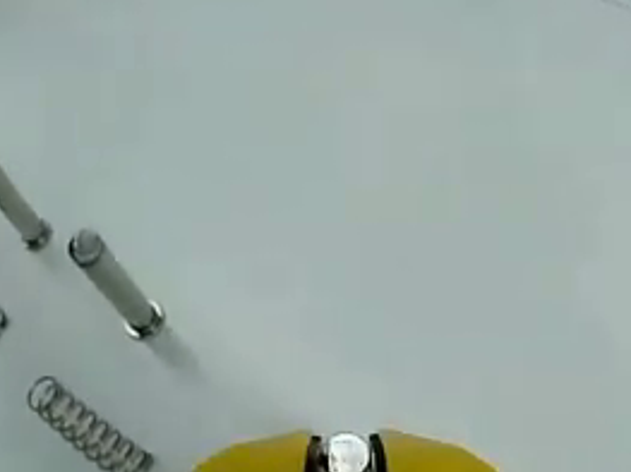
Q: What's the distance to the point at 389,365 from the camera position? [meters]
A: 0.179 metres
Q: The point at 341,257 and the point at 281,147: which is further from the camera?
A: the point at 281,147
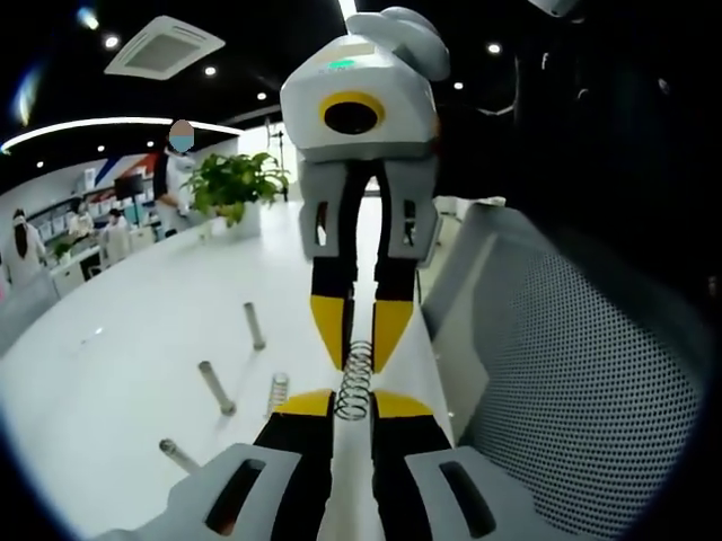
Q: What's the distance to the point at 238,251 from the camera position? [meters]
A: 0.630 metres
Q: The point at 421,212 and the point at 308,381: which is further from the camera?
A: the point at 308,381
